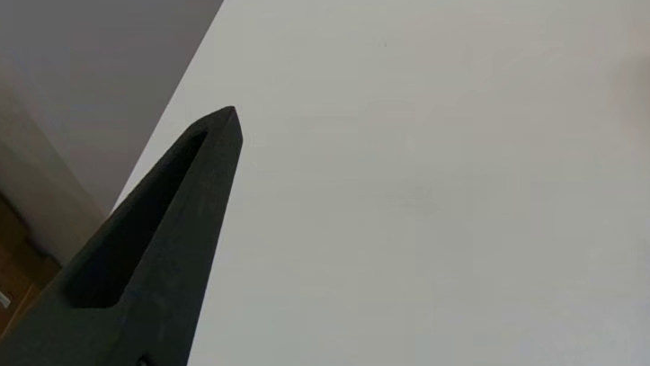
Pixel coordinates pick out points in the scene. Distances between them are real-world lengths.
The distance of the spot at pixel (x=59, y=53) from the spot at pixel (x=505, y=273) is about 77.6 cm.
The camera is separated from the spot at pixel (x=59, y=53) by 89.0 cm.
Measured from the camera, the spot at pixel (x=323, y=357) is 31.8 cm away.
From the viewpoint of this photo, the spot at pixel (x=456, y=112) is 44.0 cm away.
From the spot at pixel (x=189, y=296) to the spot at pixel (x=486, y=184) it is 31.2 cm.
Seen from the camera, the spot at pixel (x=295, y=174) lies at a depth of 43.0 cm.
